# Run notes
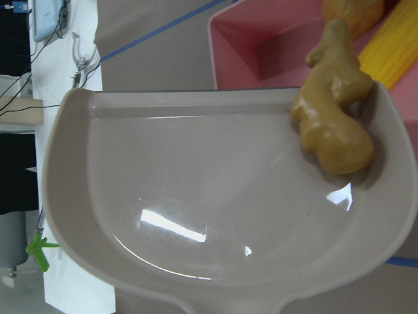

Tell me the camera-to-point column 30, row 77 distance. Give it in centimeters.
~126.8 cm
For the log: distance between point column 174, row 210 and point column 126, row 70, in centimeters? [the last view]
~54.4 cm
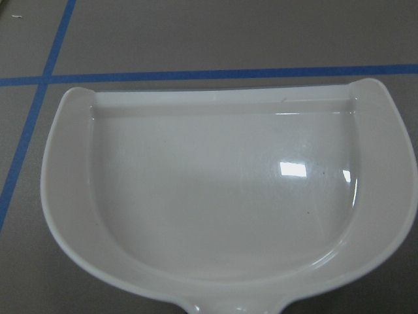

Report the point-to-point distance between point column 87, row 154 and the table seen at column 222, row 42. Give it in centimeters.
~15.9 cm
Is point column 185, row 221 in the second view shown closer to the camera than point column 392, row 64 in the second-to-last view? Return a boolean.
true
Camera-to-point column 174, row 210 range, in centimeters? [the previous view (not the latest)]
~21.0 cm
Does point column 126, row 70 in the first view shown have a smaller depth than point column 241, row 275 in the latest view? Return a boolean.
false
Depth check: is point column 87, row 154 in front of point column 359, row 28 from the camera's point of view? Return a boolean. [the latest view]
true
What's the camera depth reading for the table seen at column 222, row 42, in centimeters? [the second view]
~28.8 cm
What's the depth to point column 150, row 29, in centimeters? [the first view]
~62.0 cm
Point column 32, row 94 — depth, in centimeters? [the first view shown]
~125.4 cm
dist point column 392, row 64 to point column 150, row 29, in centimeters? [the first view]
~45.7 cm
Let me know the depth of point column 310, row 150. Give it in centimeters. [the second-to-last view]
~21.2 cm
